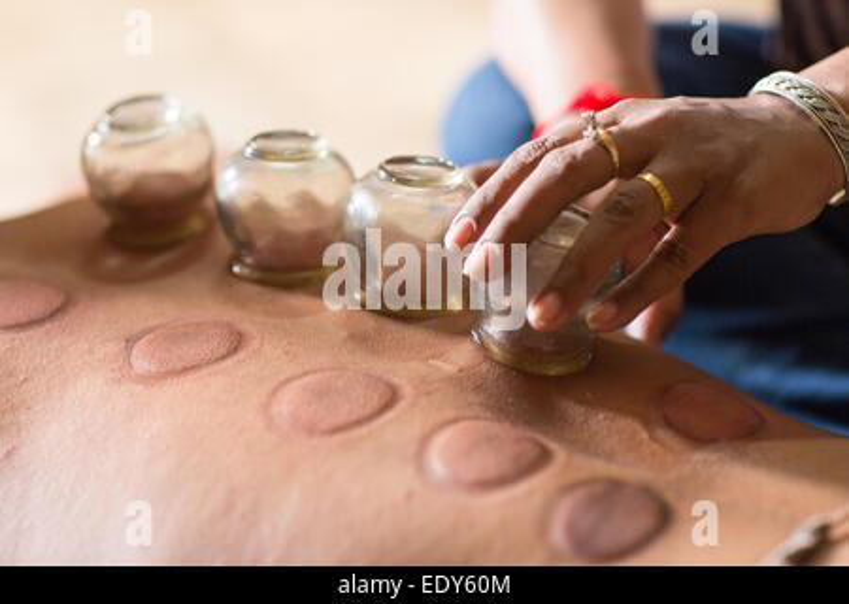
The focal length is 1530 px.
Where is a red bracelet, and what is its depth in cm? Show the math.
Location: (585, 104)
Edge pixels: (534, 129), (632, 95)
Size in pixels = sqrt((632 - 534)^2 + (129 - 95)^2) = 104 px
True size ≈ 4.3 cm
Depth = focal length * true size / size in pixels = 1530 * 4.3 / 104 = 63.3 cm
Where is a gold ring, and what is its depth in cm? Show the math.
Location: (602, 138)
Edge pixels: (585, 114), (617, 176)
Size in pixels = sqrt((617 - 585)^2 + (176 - 114)^2) = 70 px
True size ≈ 2.4 cm
Depth = focal length * true size / size in pixels = 1530 * 2.4 / 70 = 52.5 cm
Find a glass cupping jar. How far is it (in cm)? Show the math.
Location: (525, 336)
Edge pixels: (525, 370), (576, 208)
Size in pixels = sqrt((576 - 525)^2 + (370 - 208)^2) = 170 px
True size ≈ 6.0 cm
Depth = focal length * true size / size in pixels = 1530 * 6.0 / 170 = 54.0 cm
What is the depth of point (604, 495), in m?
0.485
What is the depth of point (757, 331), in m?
0.672
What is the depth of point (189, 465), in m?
0.499
